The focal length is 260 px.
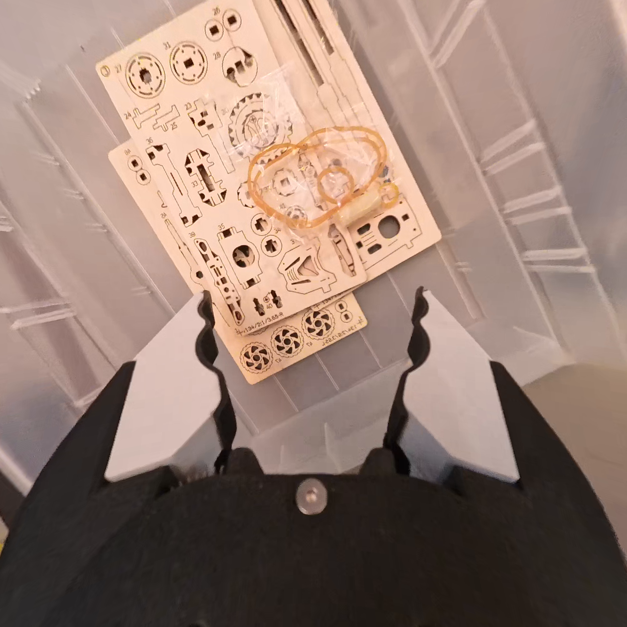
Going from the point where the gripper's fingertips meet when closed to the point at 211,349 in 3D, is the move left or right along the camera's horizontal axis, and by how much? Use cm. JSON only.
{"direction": "left", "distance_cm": 4.0}

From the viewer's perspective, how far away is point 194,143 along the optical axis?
14.8 cm

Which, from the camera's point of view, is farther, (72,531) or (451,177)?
(451,177)

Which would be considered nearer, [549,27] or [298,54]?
[549,27]

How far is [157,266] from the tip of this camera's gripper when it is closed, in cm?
10.6

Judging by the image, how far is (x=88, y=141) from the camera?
15.3 centimetres

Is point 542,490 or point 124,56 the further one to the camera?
point 124,56

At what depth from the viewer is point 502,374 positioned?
3.14 inches

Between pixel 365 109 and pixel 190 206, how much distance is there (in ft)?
0.376

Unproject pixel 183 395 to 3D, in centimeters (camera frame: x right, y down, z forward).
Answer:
(-3.6, 2.3, 7.3)

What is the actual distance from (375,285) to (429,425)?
119 mm

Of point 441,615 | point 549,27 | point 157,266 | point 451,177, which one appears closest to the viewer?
point 441,615

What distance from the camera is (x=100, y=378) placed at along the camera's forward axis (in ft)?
0.415

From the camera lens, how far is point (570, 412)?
0.186m

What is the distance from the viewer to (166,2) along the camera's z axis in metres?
0.144

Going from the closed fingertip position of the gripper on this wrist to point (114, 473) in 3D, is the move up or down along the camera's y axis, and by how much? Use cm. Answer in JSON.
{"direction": "down", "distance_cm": 5.0}

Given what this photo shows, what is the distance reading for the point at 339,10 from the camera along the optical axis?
0.141 metres

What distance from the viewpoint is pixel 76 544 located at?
0.047m

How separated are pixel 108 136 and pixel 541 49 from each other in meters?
0.201

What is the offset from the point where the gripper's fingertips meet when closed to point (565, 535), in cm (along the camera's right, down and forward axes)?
(4.5, 5.5, -10.4)

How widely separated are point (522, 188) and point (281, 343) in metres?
0.143

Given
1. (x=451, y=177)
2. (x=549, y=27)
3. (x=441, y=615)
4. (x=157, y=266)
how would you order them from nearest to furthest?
(x=441, y=615) < (x=549, y=27) < (x=451, y=177) < (x=157, y=266)

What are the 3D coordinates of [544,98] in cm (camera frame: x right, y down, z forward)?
(6.9, -6.4, 7.8)

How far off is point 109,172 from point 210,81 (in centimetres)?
8.1

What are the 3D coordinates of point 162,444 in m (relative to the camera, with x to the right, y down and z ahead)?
(-0.035, 0.031, 0.061)

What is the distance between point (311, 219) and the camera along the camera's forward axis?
0.150 metres

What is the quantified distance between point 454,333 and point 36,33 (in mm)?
260
